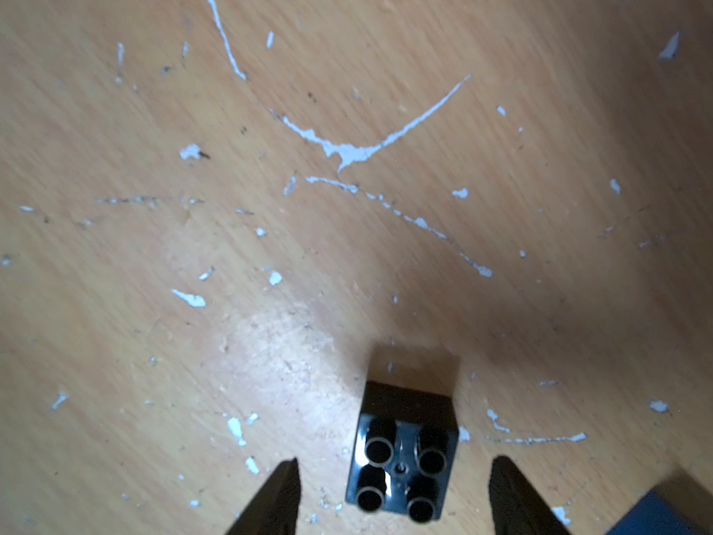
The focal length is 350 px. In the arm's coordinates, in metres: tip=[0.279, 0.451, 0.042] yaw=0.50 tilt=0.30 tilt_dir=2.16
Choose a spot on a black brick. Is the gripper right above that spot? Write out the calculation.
Black brick: pixel (402, 451)
Where the gripper would land: (388, 459)
Gap right in the image ≈ 0.004 m
Gap up in the image ≈ 0.000 m
Image right, in the arm's axes = (cos(yaw), sin(yaw)) = (cos(0.50), sin(0.50)) = (0.878, 0.479)
Image up, in the arm's axes = (-sin(yaw), cos(yaw)) = (-0.479, 0.878)
Move = gap right * image right + gap up * image up = 0.004 * (0.878, 0.479) + 0.000 * (-0.479, 0.878) = (0.004, 0.002) m
Target = tip + move = (0.279, 0.451) + (0.004, 0.002) = (0.283, 0.453) m
Length of the move = sqrt(0.004^2 + 0.002^2) = 0.004 m
Lined up (within 0.02 m)? 0.004 < 0.02, so yes
